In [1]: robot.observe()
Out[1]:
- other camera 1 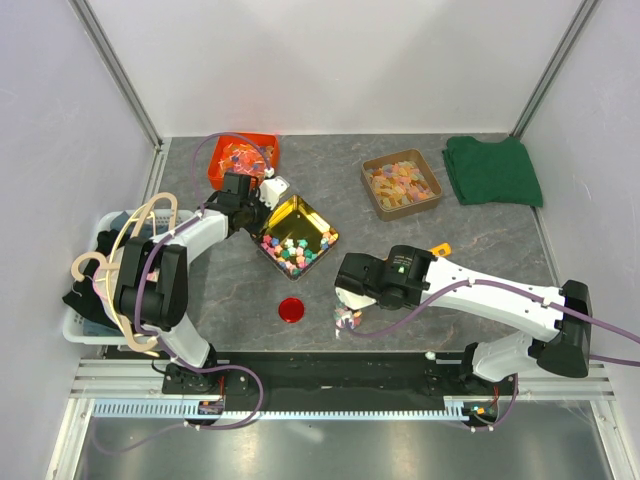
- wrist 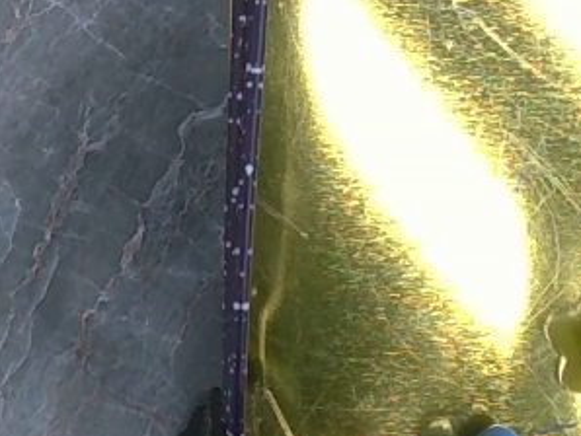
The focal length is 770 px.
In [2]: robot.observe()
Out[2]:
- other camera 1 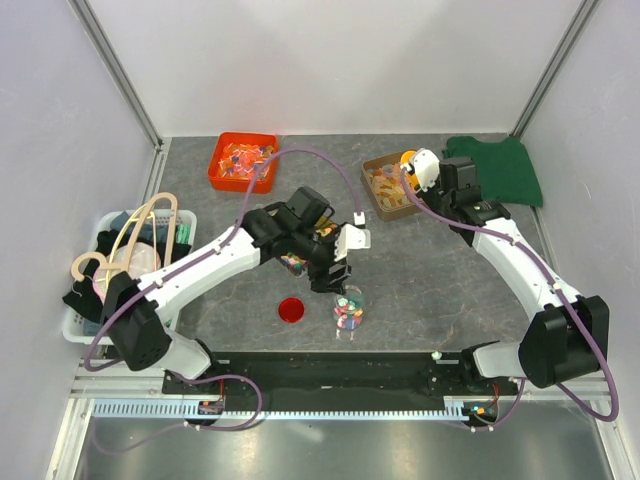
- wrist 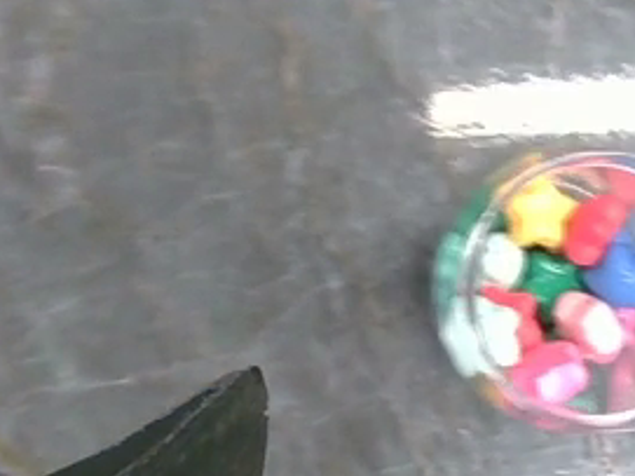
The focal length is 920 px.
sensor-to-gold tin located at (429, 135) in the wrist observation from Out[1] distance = 16.2 cm
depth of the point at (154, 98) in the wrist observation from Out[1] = 19.0 cm
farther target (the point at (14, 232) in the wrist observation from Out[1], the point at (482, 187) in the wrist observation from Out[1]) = the point at (14, 232) in the wrist observation from Out[1]
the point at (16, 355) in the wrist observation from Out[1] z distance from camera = 19.5 cm
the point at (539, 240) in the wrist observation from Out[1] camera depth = 16.3 cm
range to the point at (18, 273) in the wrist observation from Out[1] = 19.4 cm
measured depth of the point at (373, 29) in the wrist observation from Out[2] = 32.7 cm
